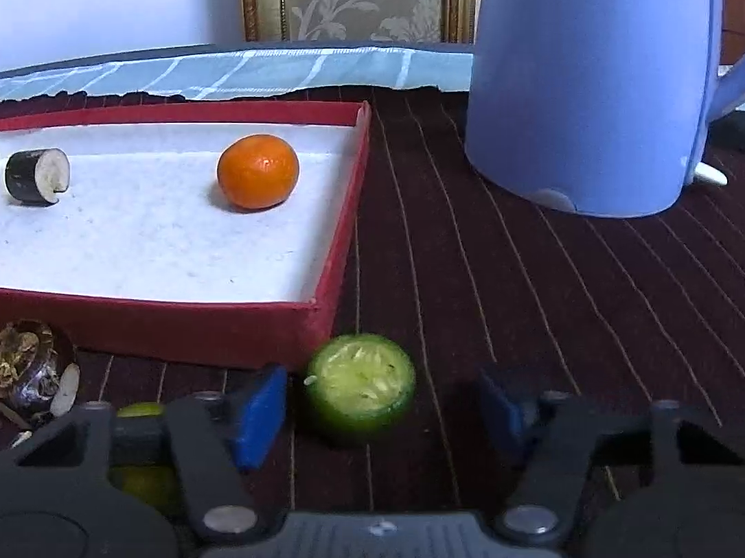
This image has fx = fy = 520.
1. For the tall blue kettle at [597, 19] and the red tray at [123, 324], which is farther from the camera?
tall blue kettle
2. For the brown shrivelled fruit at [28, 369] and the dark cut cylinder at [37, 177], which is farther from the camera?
dark cut cylinder
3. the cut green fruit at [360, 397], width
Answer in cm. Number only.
3.2
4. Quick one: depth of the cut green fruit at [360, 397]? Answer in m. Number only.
0.137
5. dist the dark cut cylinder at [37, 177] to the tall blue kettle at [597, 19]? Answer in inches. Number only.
12.6
